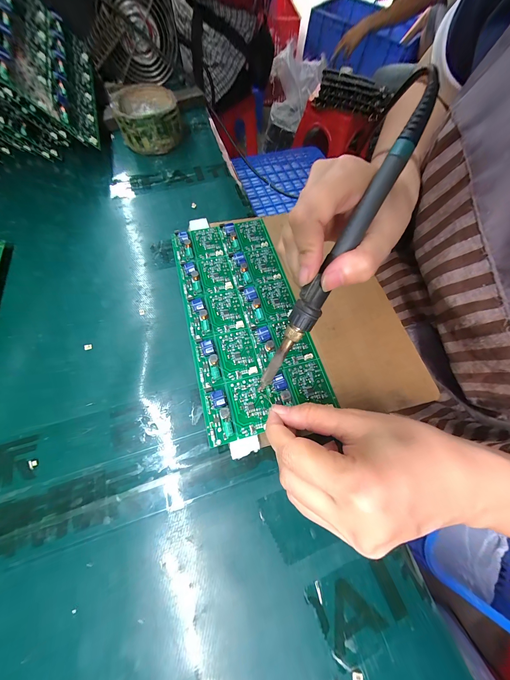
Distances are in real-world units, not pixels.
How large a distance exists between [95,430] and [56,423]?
33 mm

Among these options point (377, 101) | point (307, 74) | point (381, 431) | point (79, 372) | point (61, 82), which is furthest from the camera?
point (307, 74)

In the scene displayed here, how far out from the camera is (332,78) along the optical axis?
996mm

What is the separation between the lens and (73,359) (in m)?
0.218

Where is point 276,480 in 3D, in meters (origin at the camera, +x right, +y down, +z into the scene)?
(0.016, 0.107, 0.182)

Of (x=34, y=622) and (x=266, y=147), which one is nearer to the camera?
(x=34, y=622)

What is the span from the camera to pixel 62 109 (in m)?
0.277

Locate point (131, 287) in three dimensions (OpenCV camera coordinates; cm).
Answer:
(-13.3, -5.7, 25.4)

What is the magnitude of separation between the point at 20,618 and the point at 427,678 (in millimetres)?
248

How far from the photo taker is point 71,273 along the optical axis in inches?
10.10

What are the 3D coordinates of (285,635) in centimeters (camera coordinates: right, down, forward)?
(1.9, 18.2, 14.7)

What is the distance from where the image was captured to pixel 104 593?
0.152 m

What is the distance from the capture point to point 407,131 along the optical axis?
0.131 metres

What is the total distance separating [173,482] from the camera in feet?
0.587

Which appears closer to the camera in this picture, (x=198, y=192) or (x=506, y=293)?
(x=506, y=293)

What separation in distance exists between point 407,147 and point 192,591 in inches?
11.75

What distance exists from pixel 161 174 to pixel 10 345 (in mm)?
275

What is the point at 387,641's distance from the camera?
0.478 ft

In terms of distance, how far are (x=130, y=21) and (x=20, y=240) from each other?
1.084 feet

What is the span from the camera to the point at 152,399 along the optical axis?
20.5 centimetres

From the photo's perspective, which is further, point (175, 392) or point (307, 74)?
point (307, 74)

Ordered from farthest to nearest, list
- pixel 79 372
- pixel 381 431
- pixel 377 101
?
pixel 377 101, pixel 79 372, pixel 381 431

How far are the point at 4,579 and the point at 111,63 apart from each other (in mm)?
607
